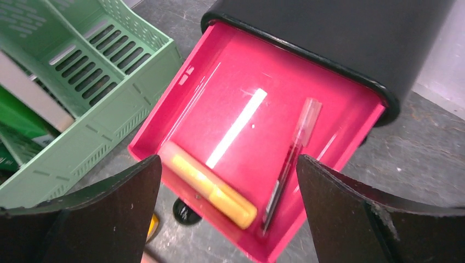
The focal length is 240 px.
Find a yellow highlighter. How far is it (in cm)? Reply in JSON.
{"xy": [225, 198], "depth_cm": 22.0}
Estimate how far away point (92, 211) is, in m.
0.07
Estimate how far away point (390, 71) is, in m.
0.17
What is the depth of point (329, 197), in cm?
10.0
